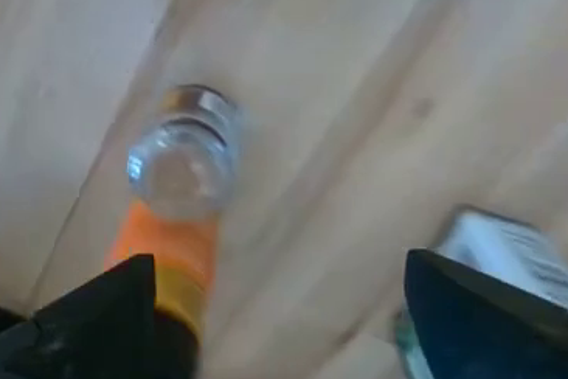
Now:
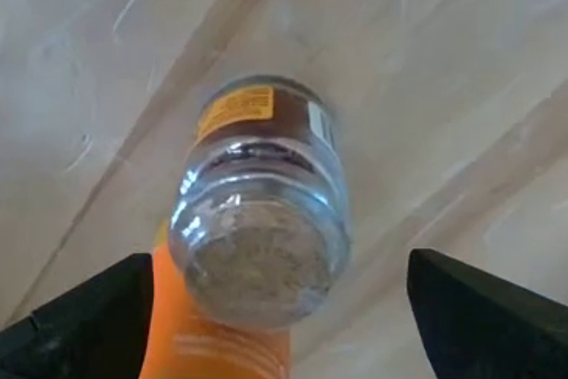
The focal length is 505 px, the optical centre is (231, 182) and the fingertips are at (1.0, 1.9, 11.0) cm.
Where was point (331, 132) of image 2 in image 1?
[229, 117]
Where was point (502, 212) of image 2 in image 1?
[354, 167]
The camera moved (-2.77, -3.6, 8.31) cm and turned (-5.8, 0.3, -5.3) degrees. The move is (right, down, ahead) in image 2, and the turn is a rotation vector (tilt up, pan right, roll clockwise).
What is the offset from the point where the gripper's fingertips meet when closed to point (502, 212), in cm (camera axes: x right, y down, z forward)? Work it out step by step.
In image 1: (354, 167)
Lens distortion: small
Without the rotation = (354, 167) rotated by (5.8, -0.3, 5.3) degrees = (355, 127)
Parallax in x = 355 - 502 = -147 px
Pixels from centre = 355 - 231 = 124 px
Depth = (focal length · move right - pixels from centre · move ahead) / parallax = (505 · (-2.77) - 124 · 8.31) / (-147) = (-1398.85 - 1030.44) / (-147) = -2429.29 / (-147) = 16.5 cm
Right of the camera = (x - centre x) · depth / focal length = (502 - 231) · 16.5 / 505 = 8.9 cm
Down from the camera = (y - centre y) · depth / focal length = (212 - 182) · 16.5 / 505 = 1.0 cm
From the fingertips = (right, down, depth) - fingertips = (8.9, 1.0, 16.5) - (1.0, 1.9, 11.0) = (7.9, -0.9, 5.5) cm
Would the fingertips close on that exact spot? no
